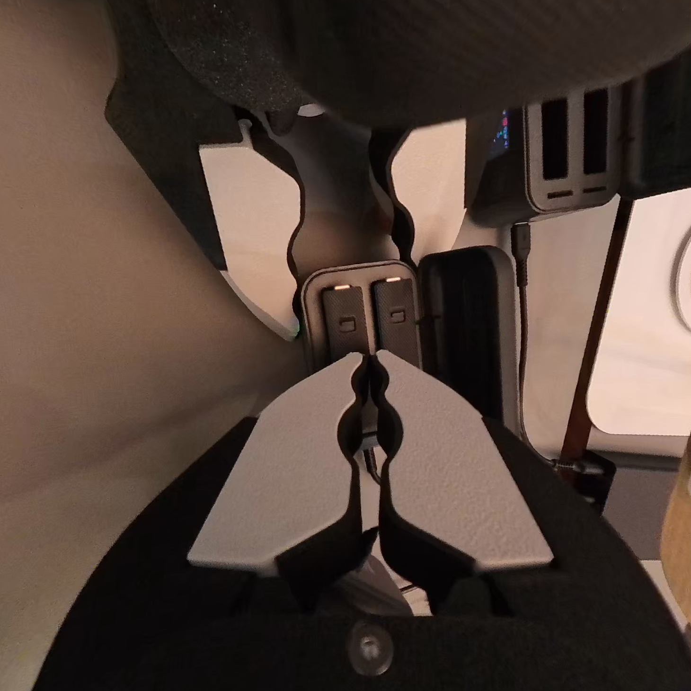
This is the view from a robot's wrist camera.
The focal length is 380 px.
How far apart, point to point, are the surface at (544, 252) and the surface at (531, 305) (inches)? The real-world distance between the surface at (544, 252) and the surface at (531, 305) is approximately 1.2 in.
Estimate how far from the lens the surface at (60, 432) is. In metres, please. The distance from the camera to the surface at (60, 432) is 0.182 m.
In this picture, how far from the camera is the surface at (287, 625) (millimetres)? The distance between the lens and the surface at (287, 625) is 49 mm.
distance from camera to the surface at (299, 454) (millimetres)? From where the picture was taken, the surface at (299, 454) is about 84 mm away.
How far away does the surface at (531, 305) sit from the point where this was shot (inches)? The distance between the lens and the surface at (531, 305) is 8.6 in.
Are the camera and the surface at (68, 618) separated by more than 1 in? yes
